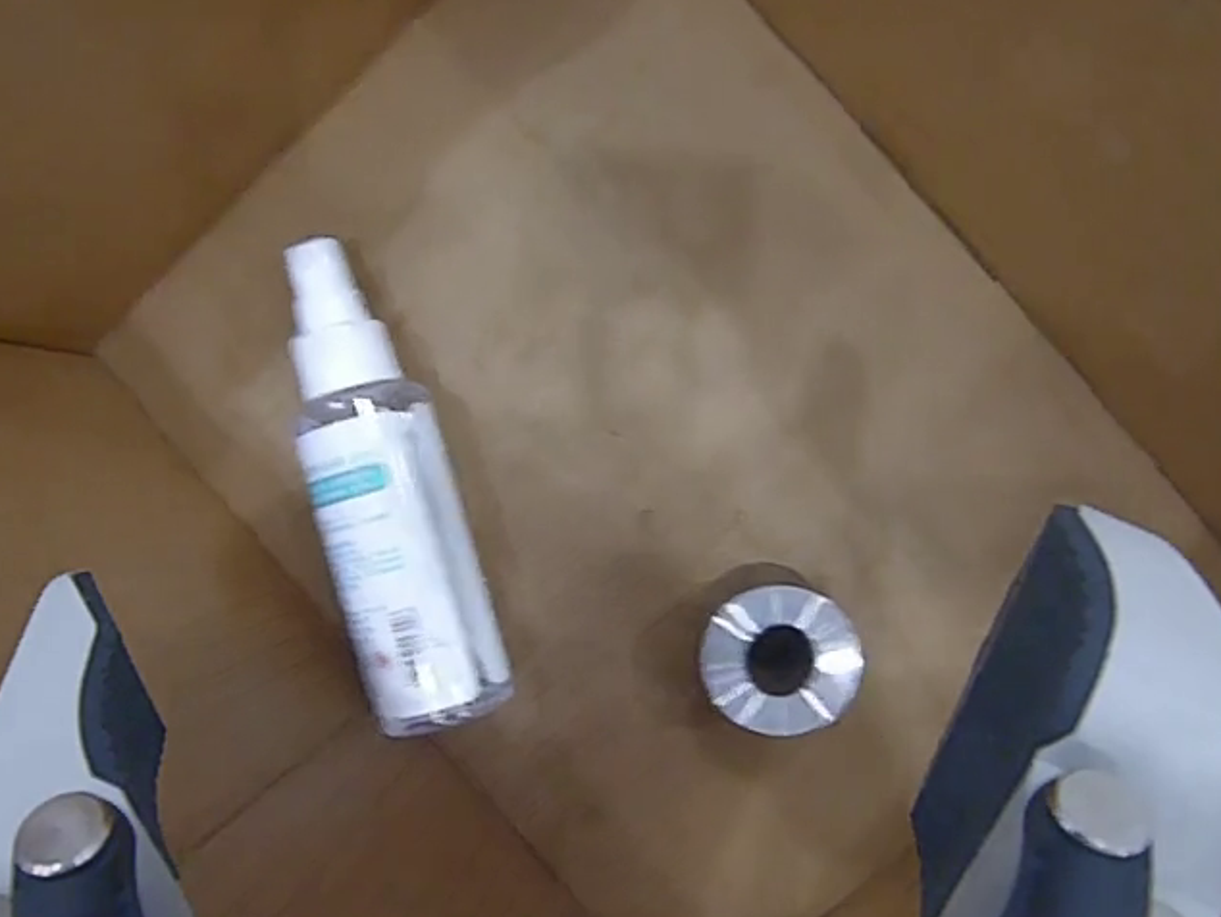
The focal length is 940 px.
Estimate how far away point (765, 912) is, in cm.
28.4
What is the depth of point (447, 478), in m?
0.266
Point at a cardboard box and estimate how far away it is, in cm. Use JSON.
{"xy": [831, 60], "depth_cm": 25.4}
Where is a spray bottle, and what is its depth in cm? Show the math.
Location: (368, 436)
Edge pixels: (307, 242), (452, 725)
Apparent size = √((452 − 307)² + (725 − 242)²) = 504 px
Real size ≈ 13.9 cm
Depth = focal length × real size ÷ apparent size = 940 × 13.9 ÷ 504 = 25.9 cm
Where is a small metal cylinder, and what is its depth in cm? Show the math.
Location: (779, 654)
Edge pixels: (700, 659), (863, 659)
Apparent size = 863 − 700 = 163 px
Real size ≈ 4.0 cm
Depth = focal length × real size ÷ apparent size = 940 × 4.0 ÷ 163 = 23.1 cm
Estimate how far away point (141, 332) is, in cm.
29.3
